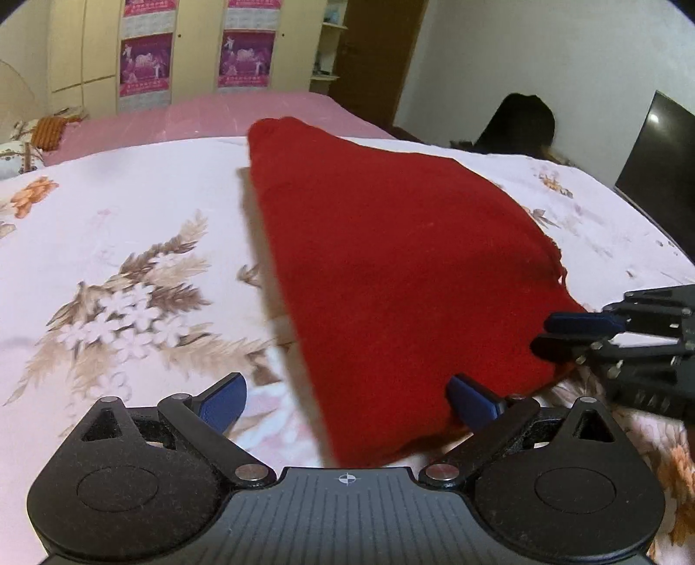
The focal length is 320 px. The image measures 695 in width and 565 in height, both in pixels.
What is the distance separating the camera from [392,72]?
2698 mm

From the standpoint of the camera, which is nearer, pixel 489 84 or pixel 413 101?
pixel 489 84

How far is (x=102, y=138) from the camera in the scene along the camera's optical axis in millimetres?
1038

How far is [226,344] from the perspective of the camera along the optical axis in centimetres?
15.8

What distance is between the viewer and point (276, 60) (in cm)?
189.4

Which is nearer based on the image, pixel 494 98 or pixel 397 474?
pixel 397 474

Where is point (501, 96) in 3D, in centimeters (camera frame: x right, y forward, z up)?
(123.6, 201.1, 164.0)

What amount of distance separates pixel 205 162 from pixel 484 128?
2.713 metres

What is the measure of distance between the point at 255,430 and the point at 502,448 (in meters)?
0.101

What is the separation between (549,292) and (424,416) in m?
0.151

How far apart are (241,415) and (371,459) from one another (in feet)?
0.196

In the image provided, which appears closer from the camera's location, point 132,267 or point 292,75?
point 132,267

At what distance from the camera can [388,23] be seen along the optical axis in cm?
224.7

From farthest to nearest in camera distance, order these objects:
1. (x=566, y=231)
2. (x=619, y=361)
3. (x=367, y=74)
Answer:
(x=367, y=74)
(x=566, y=231)
(x=619, y=361)

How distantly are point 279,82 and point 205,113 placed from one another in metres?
1.270

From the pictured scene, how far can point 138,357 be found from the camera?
144 mm

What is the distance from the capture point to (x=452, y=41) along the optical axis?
2.181m

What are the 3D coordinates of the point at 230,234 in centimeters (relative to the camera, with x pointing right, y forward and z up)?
(-8.5, 22.2, 4.9)

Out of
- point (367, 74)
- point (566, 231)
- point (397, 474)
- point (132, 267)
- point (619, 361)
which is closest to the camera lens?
point (397, 474)

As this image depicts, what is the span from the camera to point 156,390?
13.4 cm

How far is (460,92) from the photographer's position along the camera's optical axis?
2.366m

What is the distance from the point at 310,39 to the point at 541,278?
2.601 meters

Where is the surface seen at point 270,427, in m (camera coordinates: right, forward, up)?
(-0.034, 0.132, -0.055)
